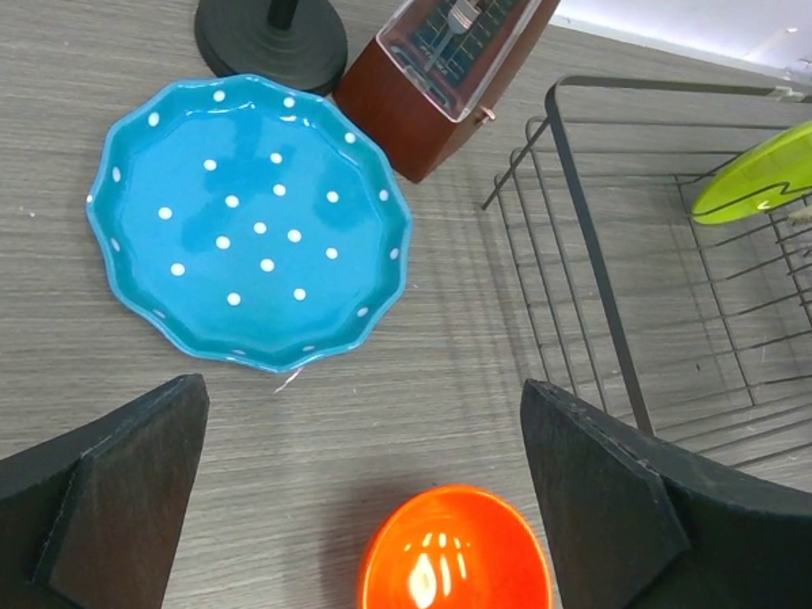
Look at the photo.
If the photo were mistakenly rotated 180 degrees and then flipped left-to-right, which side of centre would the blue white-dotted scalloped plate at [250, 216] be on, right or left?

Left

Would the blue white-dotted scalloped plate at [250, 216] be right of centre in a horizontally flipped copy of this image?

Yes

